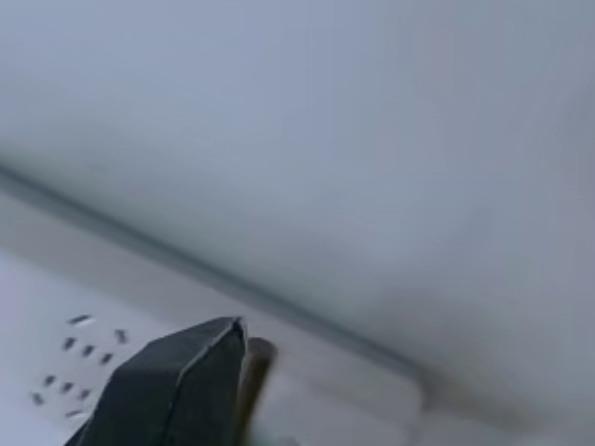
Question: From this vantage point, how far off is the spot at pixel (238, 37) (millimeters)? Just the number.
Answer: 186

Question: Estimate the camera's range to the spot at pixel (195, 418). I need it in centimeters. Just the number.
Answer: 8.0

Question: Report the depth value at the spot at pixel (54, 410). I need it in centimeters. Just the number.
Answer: 27.6

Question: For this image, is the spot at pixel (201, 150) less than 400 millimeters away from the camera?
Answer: yes

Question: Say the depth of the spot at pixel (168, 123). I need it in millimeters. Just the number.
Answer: 216

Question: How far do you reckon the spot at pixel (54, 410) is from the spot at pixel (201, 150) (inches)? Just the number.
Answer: 4.5

